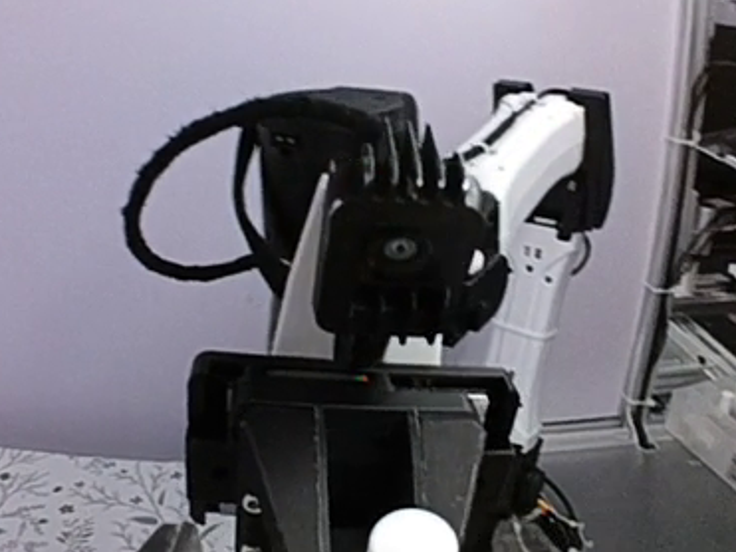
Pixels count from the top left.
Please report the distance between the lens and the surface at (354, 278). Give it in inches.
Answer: The camera is 6.2in from the surface at (354, 278).
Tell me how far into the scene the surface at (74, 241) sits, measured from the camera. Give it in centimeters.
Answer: Somewhere near 72.6cm.
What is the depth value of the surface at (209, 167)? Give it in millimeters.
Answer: Around 708mm.
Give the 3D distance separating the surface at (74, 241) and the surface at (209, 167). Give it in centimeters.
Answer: Best guess: 18.4cm.
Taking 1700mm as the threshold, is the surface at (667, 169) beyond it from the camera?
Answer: nope
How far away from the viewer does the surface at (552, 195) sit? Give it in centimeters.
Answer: The depth is 50.8cm.
